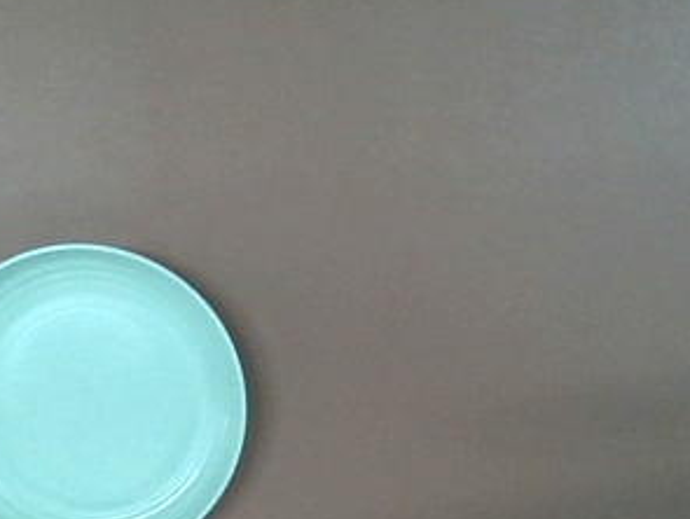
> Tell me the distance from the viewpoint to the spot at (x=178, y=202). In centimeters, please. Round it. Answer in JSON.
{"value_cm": 55}
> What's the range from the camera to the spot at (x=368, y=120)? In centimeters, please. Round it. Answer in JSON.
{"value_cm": 56}
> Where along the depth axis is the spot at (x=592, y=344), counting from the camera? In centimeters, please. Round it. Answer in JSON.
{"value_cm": 58}
